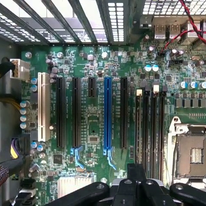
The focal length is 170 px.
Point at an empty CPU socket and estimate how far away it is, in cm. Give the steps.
Location: (197, 155)
Endpoints: (197, 135), (197, 177)
Span in the image = 177 − 135 = 42 px
Real span ≈ 5.6 cm
Distance = focal length × real span ÷ span in the image = 170 × 5.6 ÷ 42 = 22.7 cm
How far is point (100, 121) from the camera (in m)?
0.22
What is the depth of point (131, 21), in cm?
15.9
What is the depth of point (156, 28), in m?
0.20
